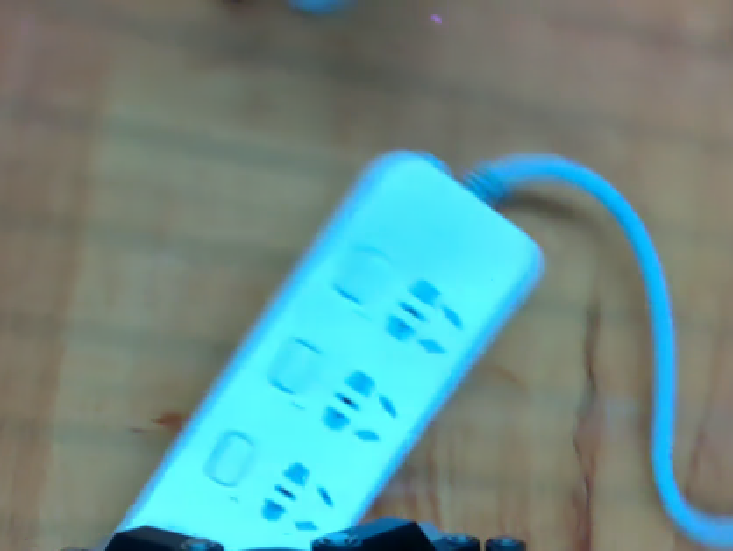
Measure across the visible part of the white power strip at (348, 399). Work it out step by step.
Real size ≈ 7.6 cm
Edges: (254, 328), (411, 446)
Size in pixels = √((411 − 254)² + (446 − 328)²) = 196 px
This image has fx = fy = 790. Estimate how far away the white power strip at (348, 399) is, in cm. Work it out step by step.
Distance from the camera = focal length × real size / size in pixels = 790 × 7.6 / 196 = 30.6 cm
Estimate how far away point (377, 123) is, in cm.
32.0
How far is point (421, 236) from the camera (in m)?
0.30
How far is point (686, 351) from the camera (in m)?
0.35
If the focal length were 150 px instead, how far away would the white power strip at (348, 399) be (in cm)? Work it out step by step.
Distance from the camera = focal length × real size / size in pixels = 150 × 7.6 / 196 = 5.8 cm
